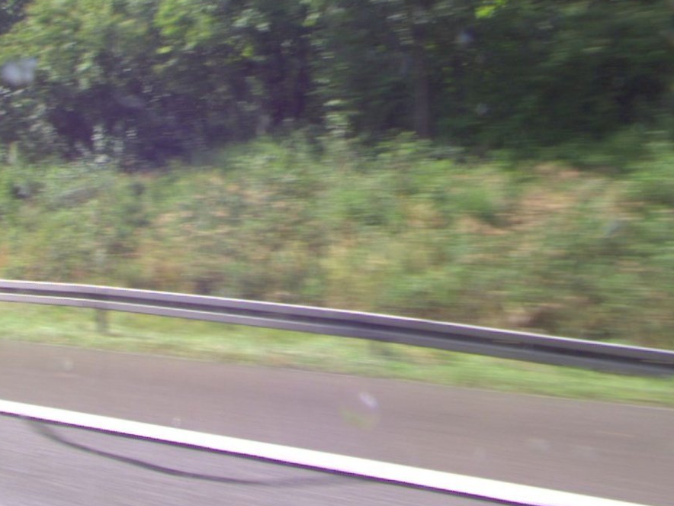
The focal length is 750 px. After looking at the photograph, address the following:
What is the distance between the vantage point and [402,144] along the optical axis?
15565 millimetres

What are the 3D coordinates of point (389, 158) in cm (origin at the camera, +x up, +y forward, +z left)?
(158, 1322, -86)

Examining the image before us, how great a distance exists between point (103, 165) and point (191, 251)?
19.4 feet

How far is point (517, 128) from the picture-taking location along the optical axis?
51.0 feet

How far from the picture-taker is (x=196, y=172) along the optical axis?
622 inches

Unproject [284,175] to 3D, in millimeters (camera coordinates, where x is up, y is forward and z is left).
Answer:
(1449, 14573, 1051)

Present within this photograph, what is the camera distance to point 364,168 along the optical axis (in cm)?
1578

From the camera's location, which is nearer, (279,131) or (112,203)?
(112,203)

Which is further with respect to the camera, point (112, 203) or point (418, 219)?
point (112, 203)

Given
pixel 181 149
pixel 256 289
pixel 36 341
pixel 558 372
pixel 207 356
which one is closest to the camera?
pixel 558 372

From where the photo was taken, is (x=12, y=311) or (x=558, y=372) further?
(x=12, y=311)

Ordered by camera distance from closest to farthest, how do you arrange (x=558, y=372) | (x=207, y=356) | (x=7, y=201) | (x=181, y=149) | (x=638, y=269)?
(x=558, y=372)
(x=207, y=356)
(x=638, y=269)
(x=7, y=201)
(x=181, y=149)

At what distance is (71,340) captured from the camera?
32.0 feet

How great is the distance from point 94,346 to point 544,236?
6.50 meters

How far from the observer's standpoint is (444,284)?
11.3 m

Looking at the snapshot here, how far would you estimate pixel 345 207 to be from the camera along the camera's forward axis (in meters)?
13.0

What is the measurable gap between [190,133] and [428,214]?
27.9ft

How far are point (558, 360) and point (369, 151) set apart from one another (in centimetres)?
897

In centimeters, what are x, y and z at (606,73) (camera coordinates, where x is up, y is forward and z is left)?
(355, 1649, -541)

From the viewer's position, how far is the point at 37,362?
8193 mm

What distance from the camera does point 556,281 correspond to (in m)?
10.9

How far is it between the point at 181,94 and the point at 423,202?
8.01m

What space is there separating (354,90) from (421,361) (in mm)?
9068
